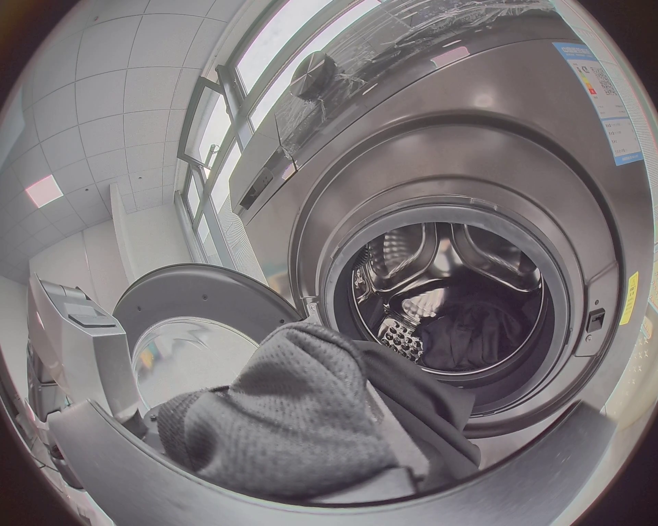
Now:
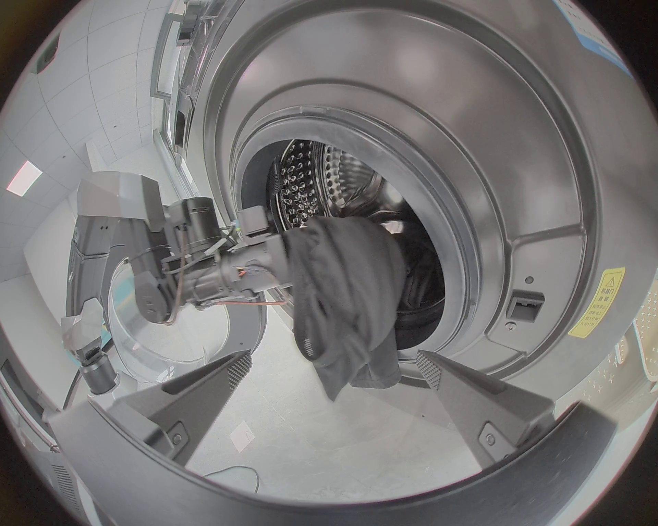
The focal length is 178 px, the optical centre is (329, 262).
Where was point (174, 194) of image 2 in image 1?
[189, 256]
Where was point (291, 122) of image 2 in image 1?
[457, 208]
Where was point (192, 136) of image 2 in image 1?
[275, 199]
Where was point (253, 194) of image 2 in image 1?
[346, 268]
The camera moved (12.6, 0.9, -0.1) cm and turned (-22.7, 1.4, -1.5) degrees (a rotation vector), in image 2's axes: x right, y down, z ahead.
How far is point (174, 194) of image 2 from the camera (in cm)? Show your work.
Match in image 1: (189, 256)
Lens distortion: too large to triangulate
Depth by eye ≈ 241.6 cm
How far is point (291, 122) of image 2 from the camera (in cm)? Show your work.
Match in image 1: (457, 208)
Lens distortion: too large to triangulate
Depth by eye ≈ 9.8 cm
